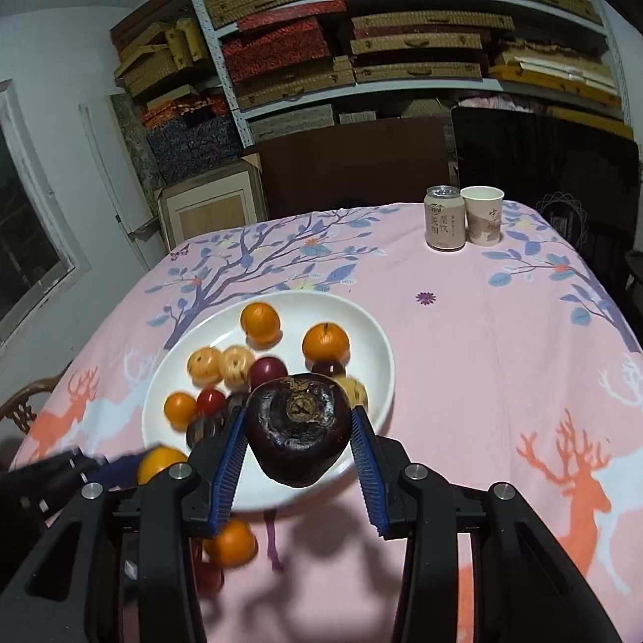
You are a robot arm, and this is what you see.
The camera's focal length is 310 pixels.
**Question:** For the longest reach from an image edge to the paper cup, should the arm enter from the left or right edge?
**Answer:** left

**Question:** Assuming the lens faces south, is the larger orange at (326, 340) west or east of the paper cup?
**Answer:** east

